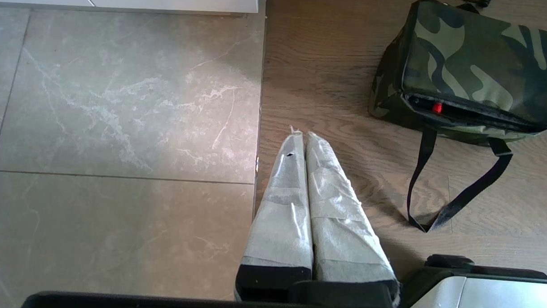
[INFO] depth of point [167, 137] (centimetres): 67.7
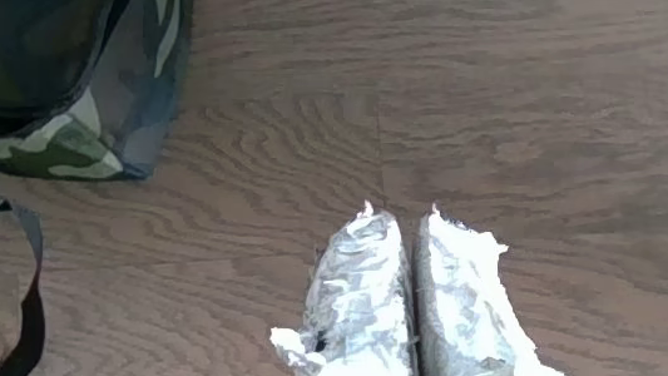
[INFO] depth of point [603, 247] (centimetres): 63.2
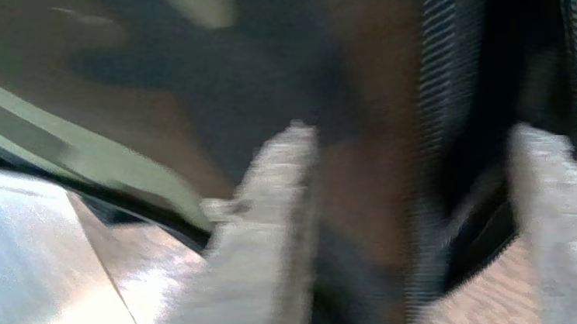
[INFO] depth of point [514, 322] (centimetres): 32.5
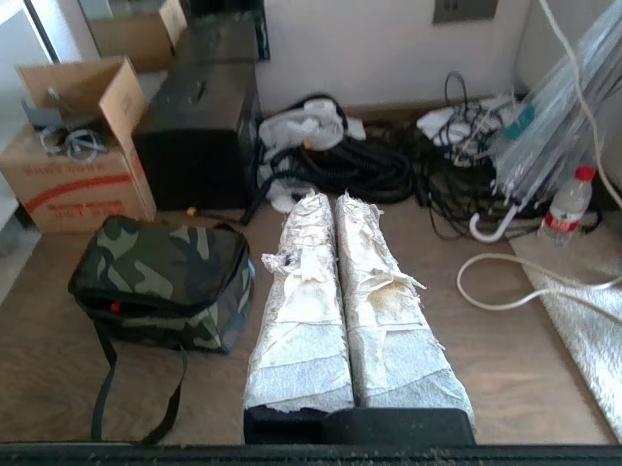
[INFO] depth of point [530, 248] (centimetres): 98.0
